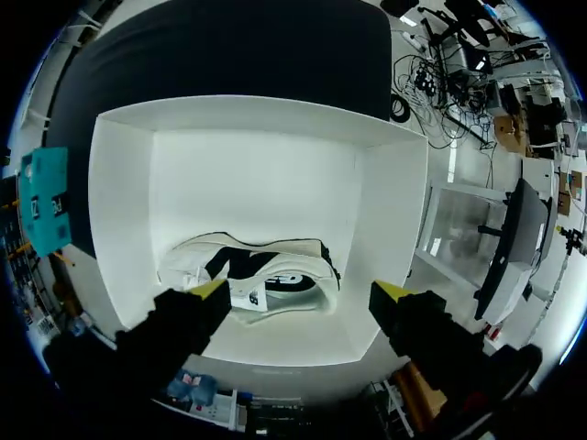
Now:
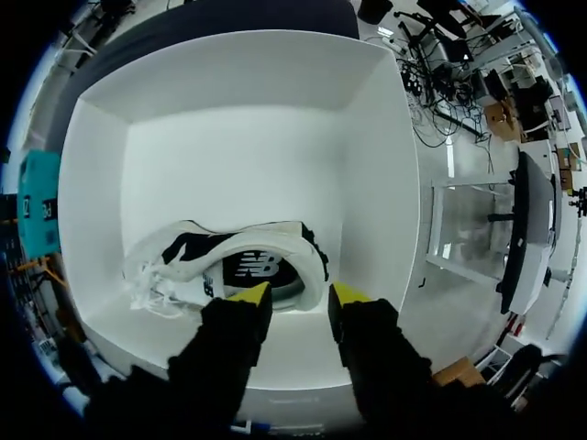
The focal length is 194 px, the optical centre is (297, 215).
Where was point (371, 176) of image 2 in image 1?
[382, 223]
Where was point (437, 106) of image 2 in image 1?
[447, 110]
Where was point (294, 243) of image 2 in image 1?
[319, 267]
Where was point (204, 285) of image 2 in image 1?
[249, 296]
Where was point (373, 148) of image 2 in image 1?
[389, 203]
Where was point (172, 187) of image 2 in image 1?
[207, 202]
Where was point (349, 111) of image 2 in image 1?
[374, 153]
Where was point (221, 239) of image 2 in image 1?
[264, 261]
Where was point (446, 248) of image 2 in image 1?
[435, 243]
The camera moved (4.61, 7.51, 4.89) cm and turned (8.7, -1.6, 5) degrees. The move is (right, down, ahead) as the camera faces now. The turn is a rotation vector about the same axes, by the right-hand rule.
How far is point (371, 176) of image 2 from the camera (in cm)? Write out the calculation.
Same point in image 1: (382, 223)
Lens distortion: small
With the camera's turn undone = (382, 223) rotated by (-8.7, 1.6, -5) degrees = (392, 245)
Disparity in y = 245 - 176 = 69 px
Pixels from centre = 245 - 215 = 30 px
Depth = (focal length · move down - pixels from centre · move ahead) / disparity = (194 · 7.51 - 30 · 4.89) / 69 = (1456.94 - 146.7) / 69 = 1310.24 / 69 = 19.0 cm
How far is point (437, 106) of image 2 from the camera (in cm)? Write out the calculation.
Same point in image 1: (447, 110)
Lens distortion: too large to triangulate
Depth by eye ≈ 96.0 cm
